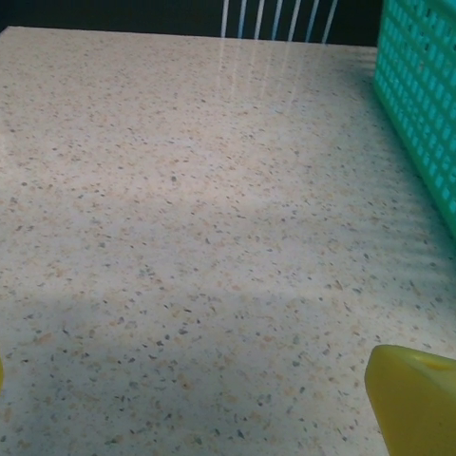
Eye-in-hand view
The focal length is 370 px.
Along the approach vector, what's the offset from the TCP to the green basket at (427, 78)? -> 173 millimetres.
You're looking through the wrist camera. How would you move to aim straight at the green basket? -> Right by 147 millimetres, up by 53 millimetres.
